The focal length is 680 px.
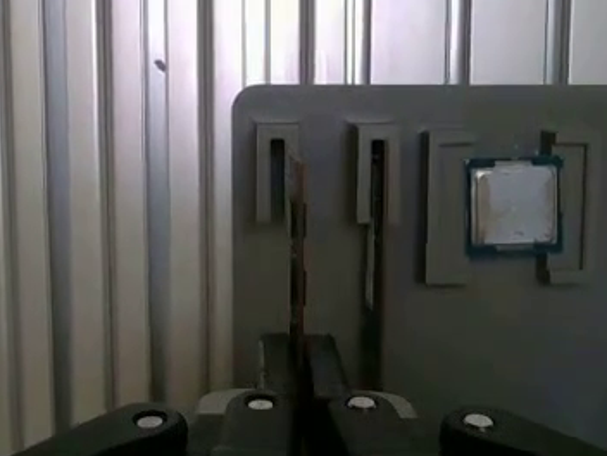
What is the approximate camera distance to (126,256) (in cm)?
27.1

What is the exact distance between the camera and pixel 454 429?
0.361ft

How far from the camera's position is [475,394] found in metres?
0.284

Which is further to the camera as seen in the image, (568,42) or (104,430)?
(568,42)

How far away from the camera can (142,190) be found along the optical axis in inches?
10.51

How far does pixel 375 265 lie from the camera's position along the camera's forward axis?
27.0cm

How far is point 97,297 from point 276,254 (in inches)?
2.96

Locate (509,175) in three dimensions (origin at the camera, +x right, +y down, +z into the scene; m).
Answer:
(0.075, -0.020, 0.257)

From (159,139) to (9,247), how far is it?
0.075 m

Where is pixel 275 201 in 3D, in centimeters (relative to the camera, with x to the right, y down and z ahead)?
(-1.1, -1.0, 25.0)

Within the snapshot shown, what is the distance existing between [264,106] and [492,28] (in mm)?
94

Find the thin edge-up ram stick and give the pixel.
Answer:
[295,247]

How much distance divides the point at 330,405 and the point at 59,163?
183mm

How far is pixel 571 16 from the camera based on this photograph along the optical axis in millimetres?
267

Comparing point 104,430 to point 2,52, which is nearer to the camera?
point 104,430

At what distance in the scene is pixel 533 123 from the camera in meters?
0.266

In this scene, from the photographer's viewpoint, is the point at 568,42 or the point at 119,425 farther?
the point at 568,42

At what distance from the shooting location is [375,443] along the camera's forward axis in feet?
0.337
